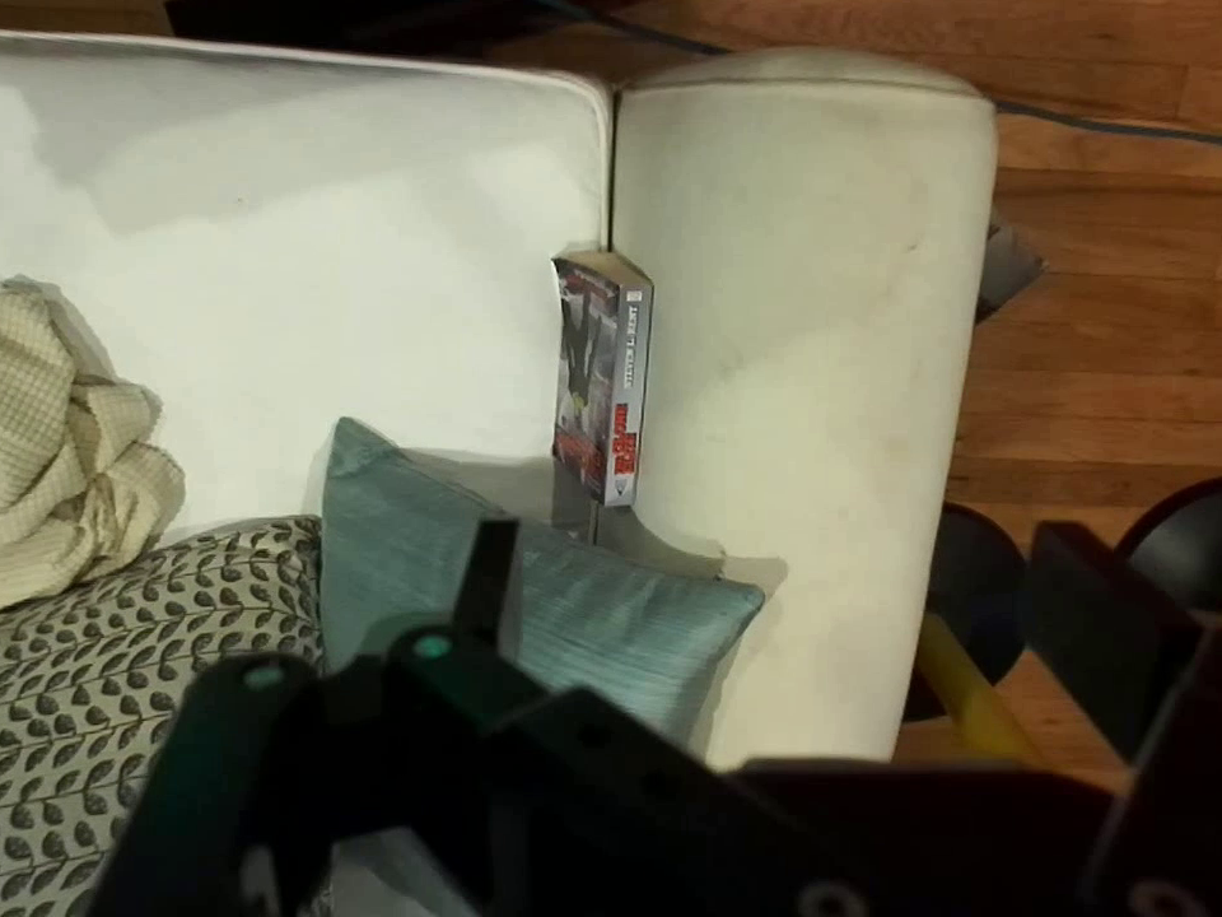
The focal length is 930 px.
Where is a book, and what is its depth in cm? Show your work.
Location: (603, 375)
Endpoints: (602, 251), (602, 507)
Apparent span = 507 − 251 = 256 px
True span ≈ 19.3 cm
Distance from the camera = focal length × true span ÷ apparent span = 930 × 19.3 ÷ 256 = 70.1 cm
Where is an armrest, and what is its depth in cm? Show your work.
Location: (801, 320)
Endpoints: (647, 405), (958, 413)
Apparent span = √((958 − 647)² + (413 − 405)²) = 311 px
True span ≈ 20.6 cm
Distance from the camera = focal length × true span ÷ apparent span = 930 × 20.6 ÷ 311 = 61.6 cm
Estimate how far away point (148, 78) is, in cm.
68.0
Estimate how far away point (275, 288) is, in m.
0.73
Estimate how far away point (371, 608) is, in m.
0.70
